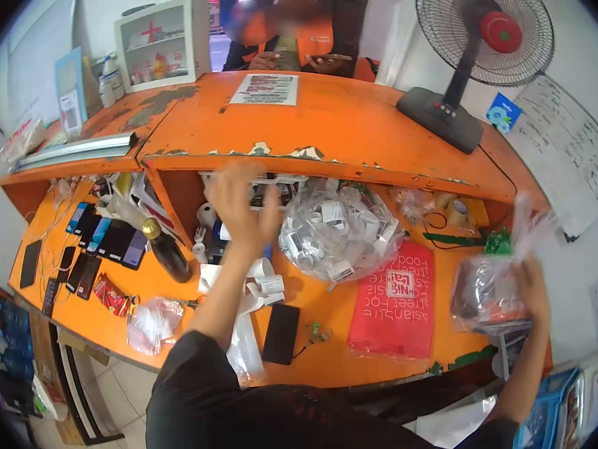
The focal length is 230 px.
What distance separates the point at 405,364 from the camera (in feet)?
1.568

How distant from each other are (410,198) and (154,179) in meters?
0.809

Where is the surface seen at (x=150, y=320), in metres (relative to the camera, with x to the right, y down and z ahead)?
(-0.411, 0.261, 0.494)

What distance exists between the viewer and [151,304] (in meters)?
0.522

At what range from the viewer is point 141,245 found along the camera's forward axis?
0.629m

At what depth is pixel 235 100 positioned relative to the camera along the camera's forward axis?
451 mm

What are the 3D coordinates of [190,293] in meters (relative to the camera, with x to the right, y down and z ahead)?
(-0.311, 0.196, 0.585)

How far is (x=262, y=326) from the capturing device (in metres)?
0.555

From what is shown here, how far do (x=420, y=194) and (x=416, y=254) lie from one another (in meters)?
0.258

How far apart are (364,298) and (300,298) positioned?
17.7 centimetres

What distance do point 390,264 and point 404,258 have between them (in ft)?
0.203

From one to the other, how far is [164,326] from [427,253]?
0.848 metres

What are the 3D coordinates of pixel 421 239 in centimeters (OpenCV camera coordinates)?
(44.3, 5.6, 75.1)

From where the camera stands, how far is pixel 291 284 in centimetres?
65.2

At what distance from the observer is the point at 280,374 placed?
1.546 ft

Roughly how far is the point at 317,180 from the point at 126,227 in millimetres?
658

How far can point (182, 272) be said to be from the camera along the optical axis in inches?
22.07

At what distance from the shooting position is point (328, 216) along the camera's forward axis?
575 millimetres
